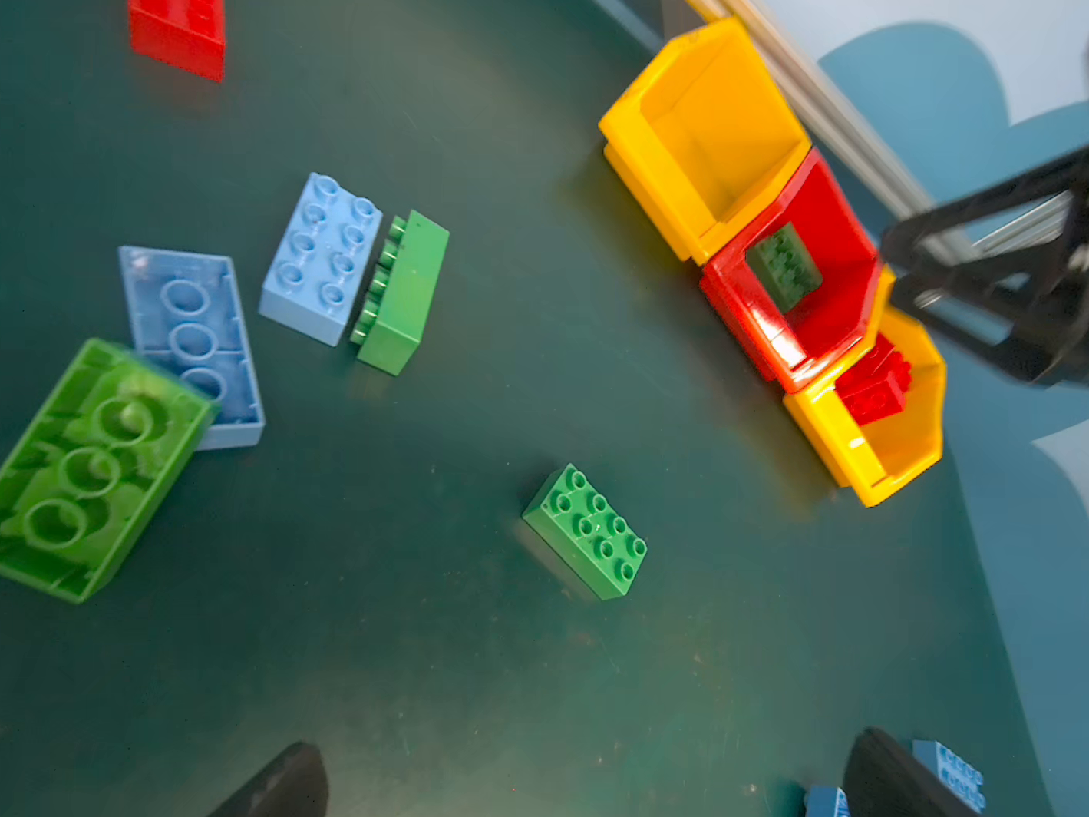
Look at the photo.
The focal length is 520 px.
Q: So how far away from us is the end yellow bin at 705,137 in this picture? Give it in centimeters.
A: Approx. 47.4 centimeters
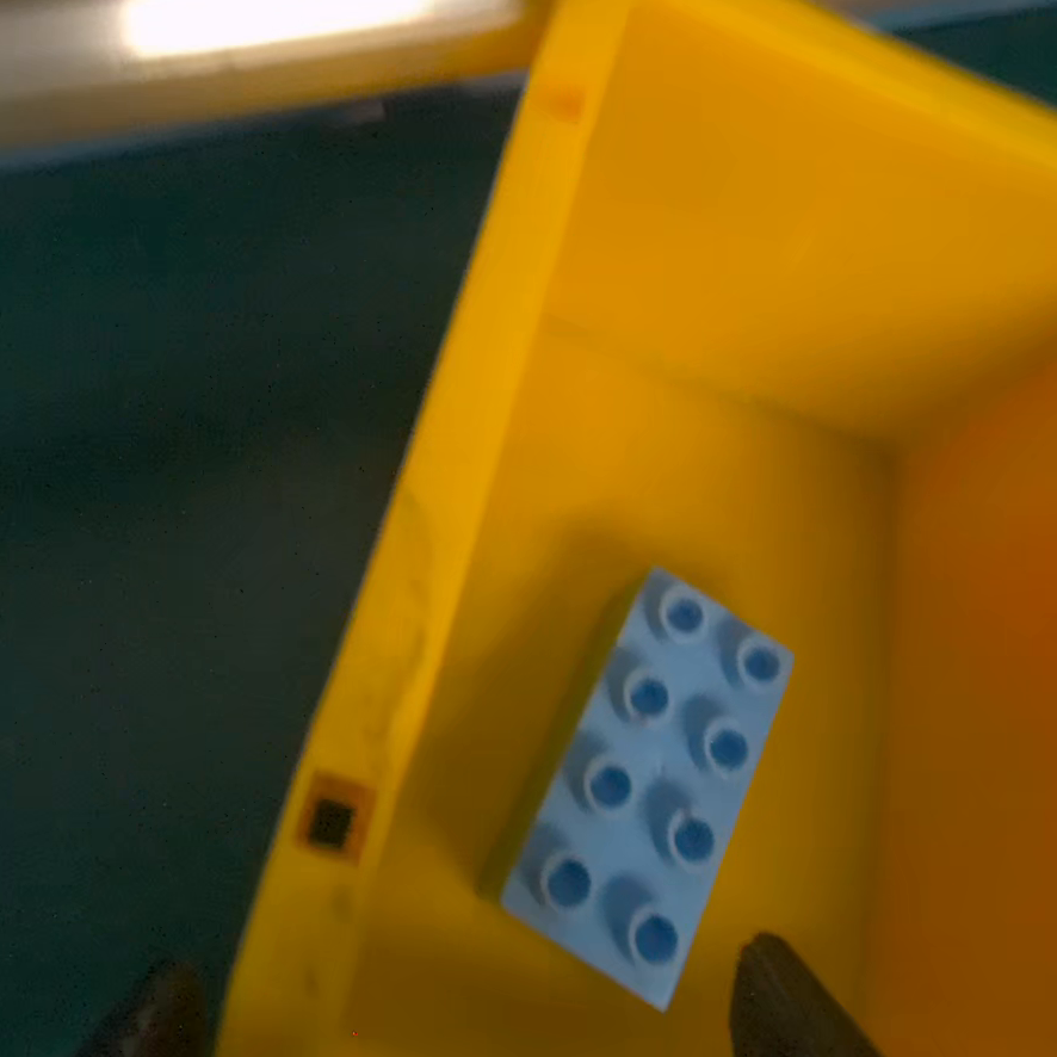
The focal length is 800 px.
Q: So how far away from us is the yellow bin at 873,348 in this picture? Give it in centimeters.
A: Approx. 16.9 centimeters
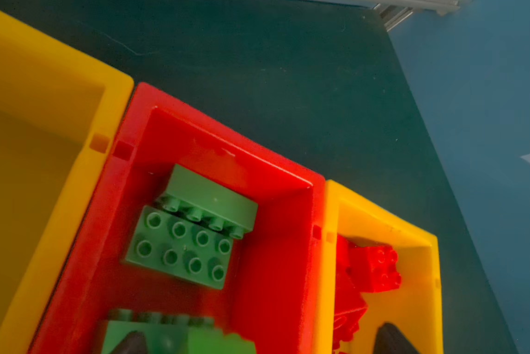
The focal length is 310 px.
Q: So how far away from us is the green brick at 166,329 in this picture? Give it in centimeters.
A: Approx. 16.0 centimeters
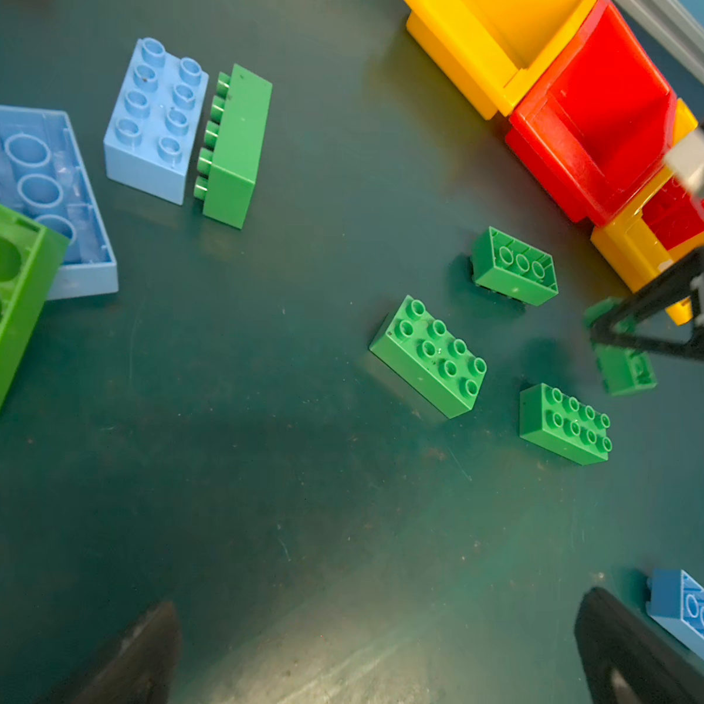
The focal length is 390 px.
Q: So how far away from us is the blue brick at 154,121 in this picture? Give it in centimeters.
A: Approx. 17.5 centimeters
